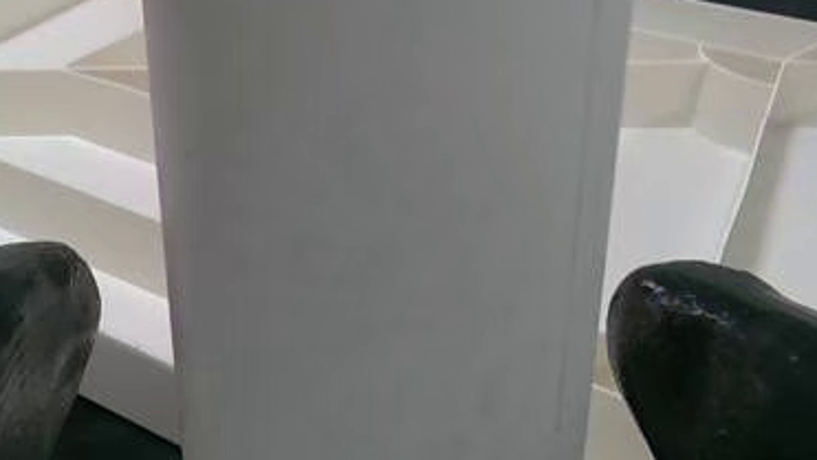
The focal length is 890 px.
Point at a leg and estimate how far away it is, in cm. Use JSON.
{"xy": [377, 192], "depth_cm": 6.9}
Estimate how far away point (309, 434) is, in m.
0.08
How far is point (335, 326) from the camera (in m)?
0.07
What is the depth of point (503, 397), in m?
0.07
